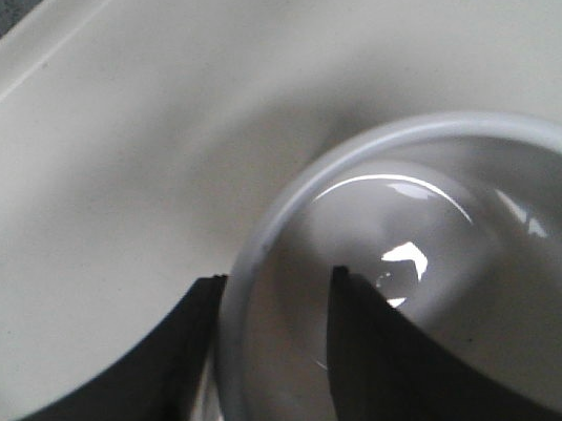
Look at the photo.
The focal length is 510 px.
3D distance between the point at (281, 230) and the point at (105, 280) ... 10 centimeters.
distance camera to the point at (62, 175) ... 18 centimeters.
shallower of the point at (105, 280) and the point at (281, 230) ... The point at (281, 230).
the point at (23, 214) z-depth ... 18 centimeters.
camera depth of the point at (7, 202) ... 18 centimeters.
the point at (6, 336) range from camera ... 18 centimeters.
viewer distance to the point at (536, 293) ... 16 centimeters.
